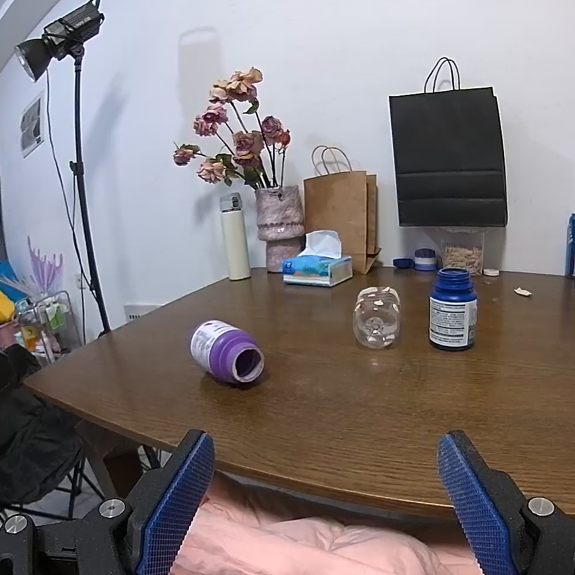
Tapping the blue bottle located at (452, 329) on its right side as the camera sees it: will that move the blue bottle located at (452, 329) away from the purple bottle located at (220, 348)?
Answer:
no
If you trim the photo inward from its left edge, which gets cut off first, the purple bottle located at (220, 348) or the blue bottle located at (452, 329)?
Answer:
the purple bottle
